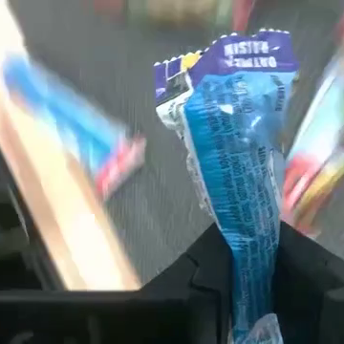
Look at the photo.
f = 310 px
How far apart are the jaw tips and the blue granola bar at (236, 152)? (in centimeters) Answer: ~4.6 cm
